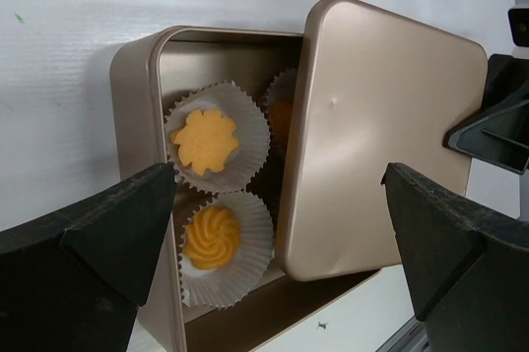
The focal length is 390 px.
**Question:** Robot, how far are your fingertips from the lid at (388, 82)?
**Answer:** 14.2 cm

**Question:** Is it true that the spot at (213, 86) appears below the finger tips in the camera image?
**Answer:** no

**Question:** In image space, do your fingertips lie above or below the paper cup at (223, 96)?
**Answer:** below

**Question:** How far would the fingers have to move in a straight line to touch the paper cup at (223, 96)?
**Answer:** 10.5 cm

